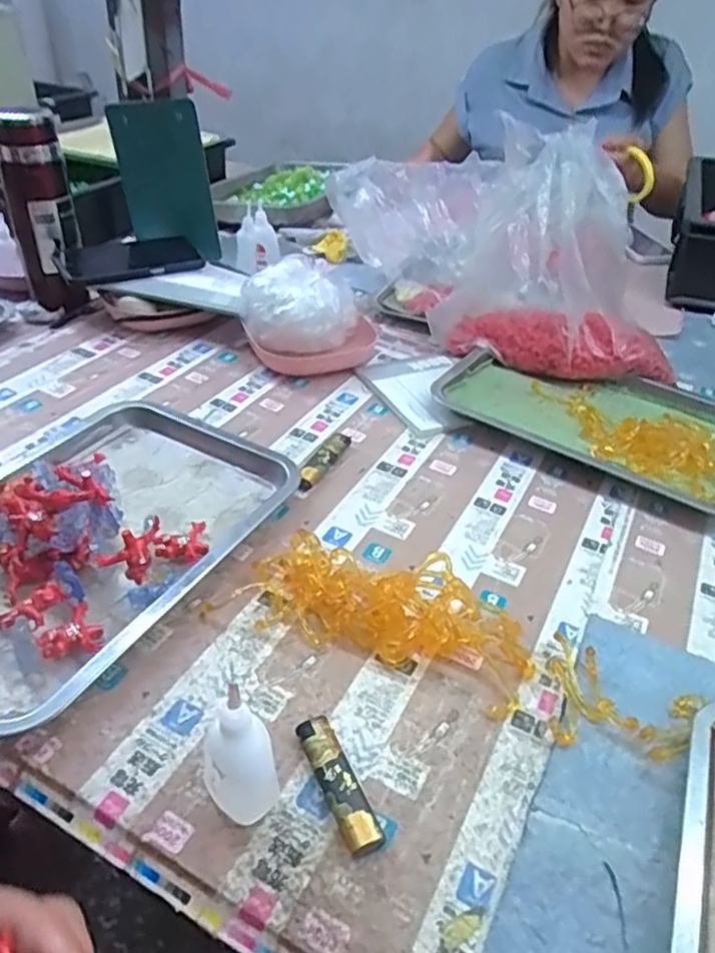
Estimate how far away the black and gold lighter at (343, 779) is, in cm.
37.6
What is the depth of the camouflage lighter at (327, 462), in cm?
60.5
